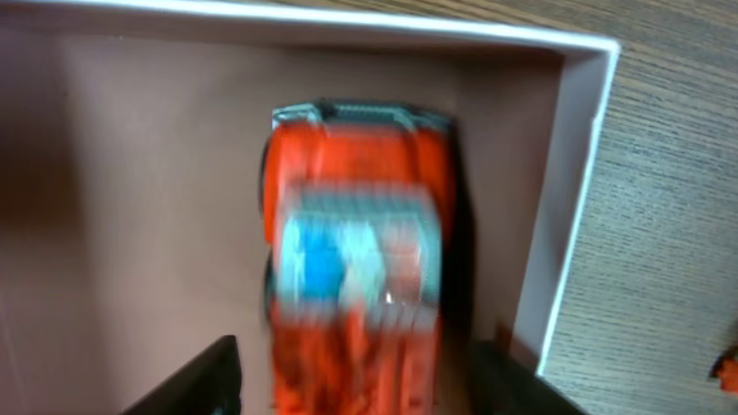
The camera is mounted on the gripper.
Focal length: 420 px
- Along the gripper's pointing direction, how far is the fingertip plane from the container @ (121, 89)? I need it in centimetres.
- About 8.4 centimetres, forward only.
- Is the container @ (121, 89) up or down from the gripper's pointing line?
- It's up.
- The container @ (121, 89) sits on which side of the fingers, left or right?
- Left, I think.
